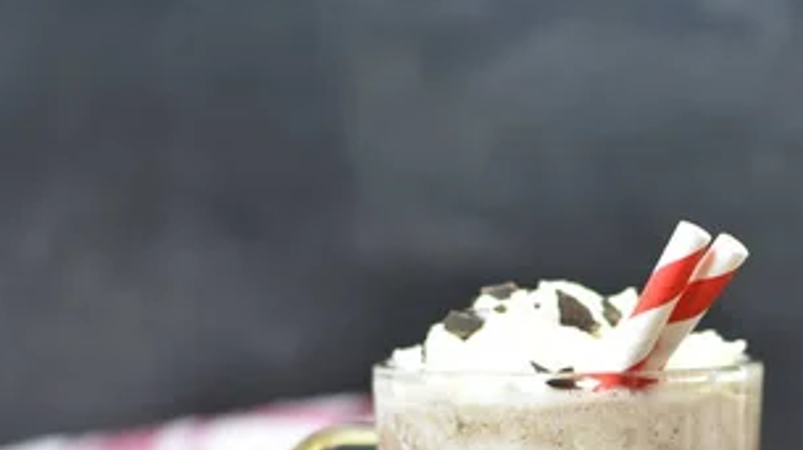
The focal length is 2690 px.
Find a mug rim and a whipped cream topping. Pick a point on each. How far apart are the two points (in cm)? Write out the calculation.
Mug rim: pixel (567, 375), depth: about 56.4 cm
Whipped cream topping: pixel (548, 335), depth: about 57.3 cm
Offset in the image plane: about 1.0 cm
Depth offset = 57.3 - 56.4 = 0.9 cm
Distance = sqrt(offset in the image plane^2 + depth offset^2) = sqrt(1.0^2 + 0.9^2) = 1.3 cm
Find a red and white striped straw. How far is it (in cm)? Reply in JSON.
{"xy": [659, 298], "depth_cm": 56.0}
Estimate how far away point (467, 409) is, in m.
0.573
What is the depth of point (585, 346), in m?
0.571
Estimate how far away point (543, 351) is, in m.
0.571
